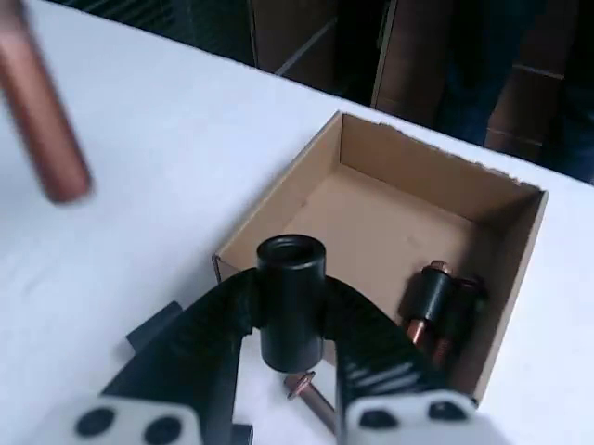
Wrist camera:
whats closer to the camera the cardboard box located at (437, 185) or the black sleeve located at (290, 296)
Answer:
black sleeve
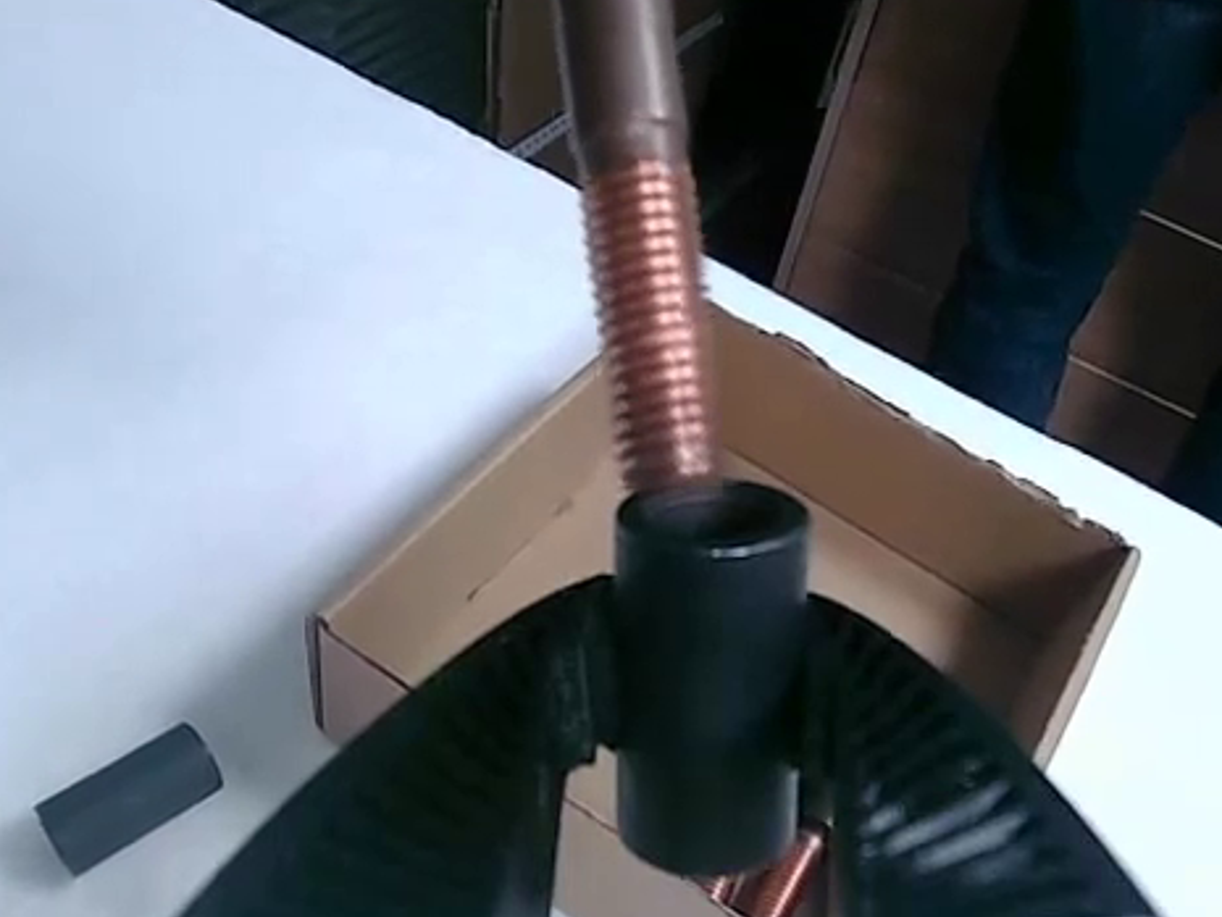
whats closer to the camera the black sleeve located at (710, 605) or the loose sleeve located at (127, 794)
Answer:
black sleeve
